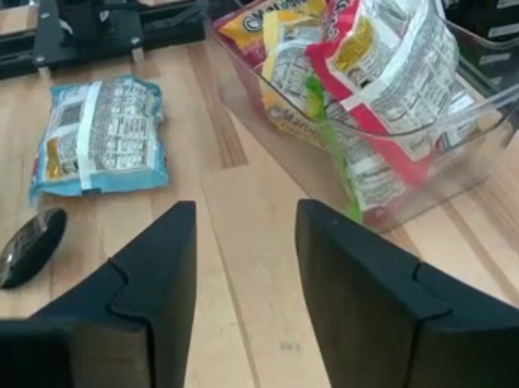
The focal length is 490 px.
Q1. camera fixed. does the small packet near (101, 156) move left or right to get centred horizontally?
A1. Right

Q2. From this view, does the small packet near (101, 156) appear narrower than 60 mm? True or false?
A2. False

